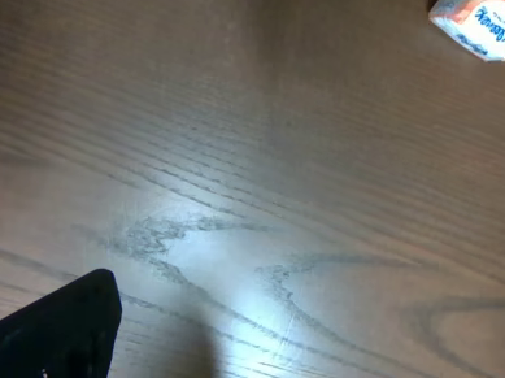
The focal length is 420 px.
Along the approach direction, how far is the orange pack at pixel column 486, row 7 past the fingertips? 18.6 cm
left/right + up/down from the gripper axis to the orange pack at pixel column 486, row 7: right by 10.0 cm and up by 3.7 cm
